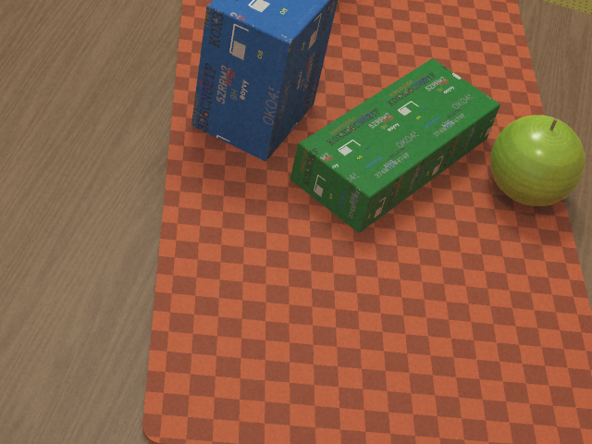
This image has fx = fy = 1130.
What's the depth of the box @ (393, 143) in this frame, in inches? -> Roughly 32.8 inches
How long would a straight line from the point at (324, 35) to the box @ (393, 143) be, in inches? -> Roughly 3.8 inches
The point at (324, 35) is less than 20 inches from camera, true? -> No
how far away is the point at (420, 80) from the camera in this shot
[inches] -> Roughly 34.9 inches
